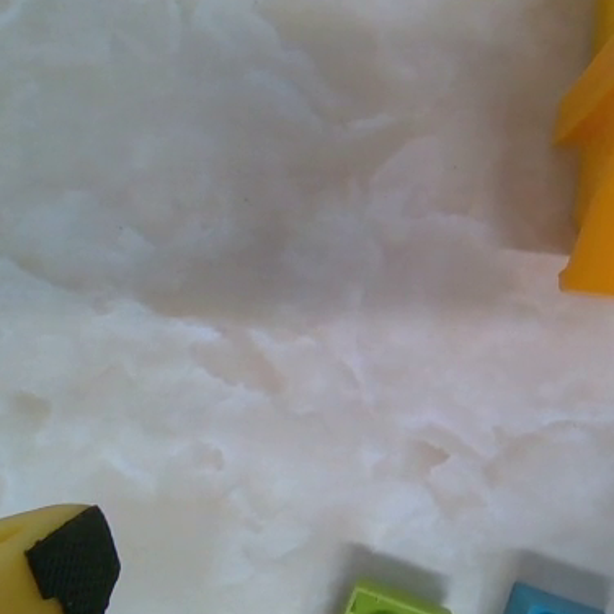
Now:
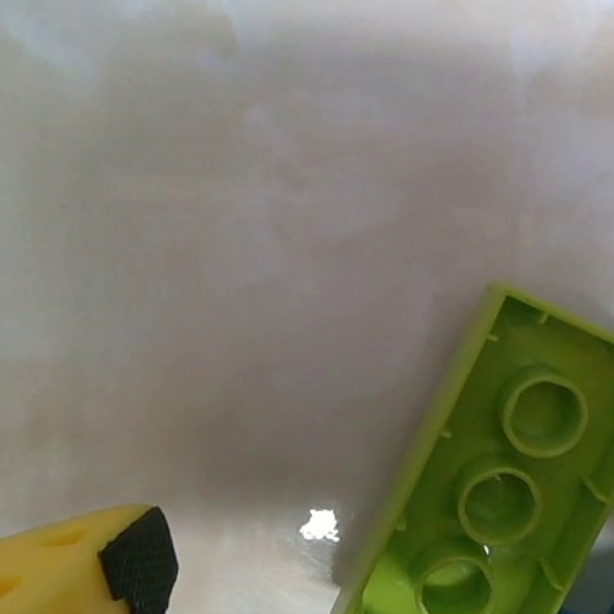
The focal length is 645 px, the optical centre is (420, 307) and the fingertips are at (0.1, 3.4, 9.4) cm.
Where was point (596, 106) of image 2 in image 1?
[408, 477]
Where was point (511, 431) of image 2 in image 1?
out of view
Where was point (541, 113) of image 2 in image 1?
[379, 482]
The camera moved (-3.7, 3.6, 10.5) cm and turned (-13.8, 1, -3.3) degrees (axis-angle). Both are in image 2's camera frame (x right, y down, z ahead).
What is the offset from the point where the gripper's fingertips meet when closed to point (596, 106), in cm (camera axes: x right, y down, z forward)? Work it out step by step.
Match in image 1: (408, 477)
Lens distortion: small
Without the rotation = (408, 477) rotated by (13.8, -1, 3.3) degrees = (392, 317)
Disparity in y = 317 - 106 = 211 px
Pixels from centre = 317 - 307 = 10 px
Depth = (focal length * move down - pixels from centre * move ahead) / disparity = (645 * 3.6 - 10 * 10.5) / 211 = (2322 - 105) / 211 = 2217 / 211 = 10.5 cm
Right of the camera = (x - centre x) * depth / focal length = (596 - 420) * 10.5 / 645 = 2.9 cm
Down from the camera = (y - centre y) * depth / focal length = (106 - 307) * 10.5 / 645 = -3.3 cm
Offset = (right, down, depth) - fingertips = (2.9, -3.3, 10.5) - (0.1, 3.4, 9.4) = (2.8, -6.7, 1.1) cm
Is that point where the fingertips would close? no
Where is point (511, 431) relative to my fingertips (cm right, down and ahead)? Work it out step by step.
Match in image 1: out of view, so can't triangulate
Depth by eye ~ 9.9 cm
Right of the camera = (x - centre x) * depth / focal length = (511 - 420) * 9.9 / 645 = 1.4 cm
Down from the camera = (y - centre y) * depth / focal length = (431 - 307) * 9.9 / 645 = 1.9 cm
Offset = (right, down, depth) - fingertips = (1.4, 1.9, 9.9) - (0.1, 3.4, 9.4) = (1.3, -1.5, 0.5) cm
Is that point where the fingertips would close? maybe
